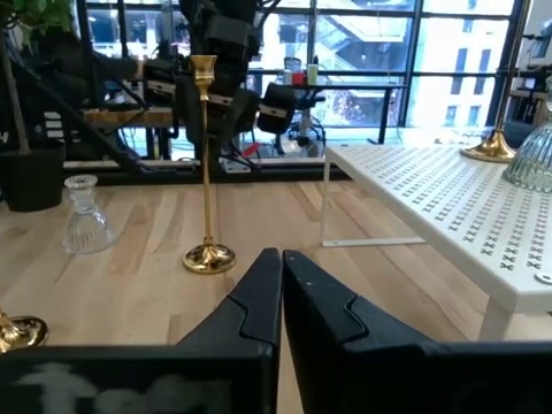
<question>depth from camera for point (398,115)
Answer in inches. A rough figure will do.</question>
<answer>Estimated at 143 in.</answer>
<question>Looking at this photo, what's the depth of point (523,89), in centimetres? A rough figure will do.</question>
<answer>I'd estimate 330 cm.</answer>
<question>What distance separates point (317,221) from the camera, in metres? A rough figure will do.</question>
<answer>Somewhere near 0.59 m.</answer>
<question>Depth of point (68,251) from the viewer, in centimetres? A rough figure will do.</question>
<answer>It's about 47 cm away.</answer>
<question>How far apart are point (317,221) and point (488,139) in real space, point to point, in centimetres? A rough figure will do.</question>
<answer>Close to 25 cm.</answer>
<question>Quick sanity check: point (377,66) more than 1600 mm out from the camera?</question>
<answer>yes</answer>
